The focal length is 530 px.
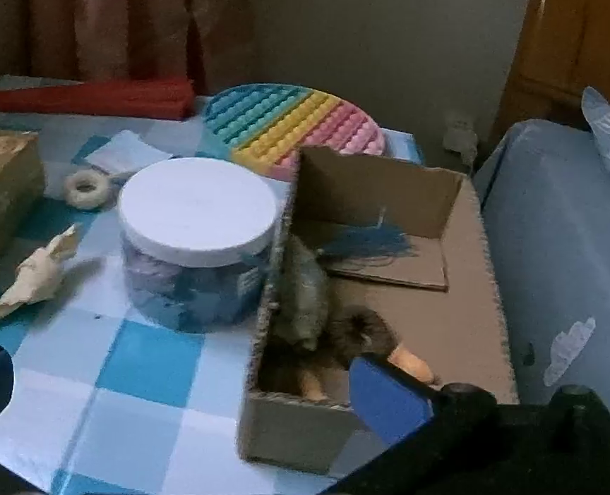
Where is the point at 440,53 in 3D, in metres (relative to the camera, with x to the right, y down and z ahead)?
(0.339, -0.449, 1.164)

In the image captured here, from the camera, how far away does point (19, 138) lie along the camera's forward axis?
346mm

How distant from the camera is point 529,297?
86.5cm

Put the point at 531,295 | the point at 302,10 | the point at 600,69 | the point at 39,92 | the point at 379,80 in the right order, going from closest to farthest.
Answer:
the point at 39,92, the point at 531,295, the point at 600,69, the point at 302,10, the point at 379,80

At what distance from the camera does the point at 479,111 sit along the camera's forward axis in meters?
1.245

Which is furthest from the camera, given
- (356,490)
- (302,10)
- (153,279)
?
(302,10)

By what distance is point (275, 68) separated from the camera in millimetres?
1218

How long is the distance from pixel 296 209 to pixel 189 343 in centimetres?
15.0

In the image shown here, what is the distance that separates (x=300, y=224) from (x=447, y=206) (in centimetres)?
11.8

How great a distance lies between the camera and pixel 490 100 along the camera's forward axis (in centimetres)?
122.0

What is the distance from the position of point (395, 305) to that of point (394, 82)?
38.44 inches

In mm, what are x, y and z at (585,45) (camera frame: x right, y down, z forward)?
(622, -410, 950)

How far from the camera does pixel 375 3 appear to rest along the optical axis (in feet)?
3.633

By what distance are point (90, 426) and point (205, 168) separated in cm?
17.8

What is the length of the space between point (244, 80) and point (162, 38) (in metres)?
0.417

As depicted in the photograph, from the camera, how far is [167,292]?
30.0 cm

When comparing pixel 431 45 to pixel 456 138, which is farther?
pixel 456 138

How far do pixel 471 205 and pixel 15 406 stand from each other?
31.9cm

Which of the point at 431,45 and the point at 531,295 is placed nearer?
the point at 531,295

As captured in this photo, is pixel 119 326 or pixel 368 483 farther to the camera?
pixel 119 326

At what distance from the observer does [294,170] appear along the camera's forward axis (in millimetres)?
357

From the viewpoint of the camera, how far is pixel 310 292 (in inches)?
12.36

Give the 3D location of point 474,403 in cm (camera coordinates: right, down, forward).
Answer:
(3.5, 3.1, 10.0)
